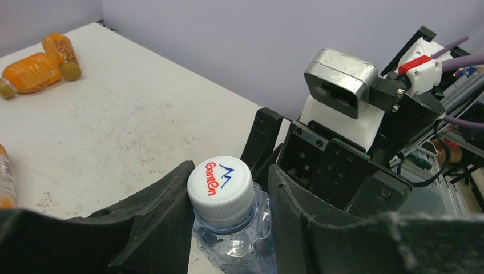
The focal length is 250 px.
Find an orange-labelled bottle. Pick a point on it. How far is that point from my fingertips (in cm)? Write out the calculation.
Where the fingertips would meet: at (232, 168), depth ~ 14.9 cm
Orange-labelled bottle: at (56, 42), depth ~ 57.3 cm
Ahead = object depth - fingertip depth = 57.3 - 14.9 = 42.4 cm
Right of the fingertips ~ -42.8 cm
Down from the fingertips ~ -24.6 cm
Total distance = sqrt(ahead**2 + right**2 + down**2) = sqrt(42.4**2 + (-42.8)**2 + (-24.6)**2) = 65.1 cm
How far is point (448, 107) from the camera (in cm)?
60.2
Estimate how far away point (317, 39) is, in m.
0.65
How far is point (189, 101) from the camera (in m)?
0.68
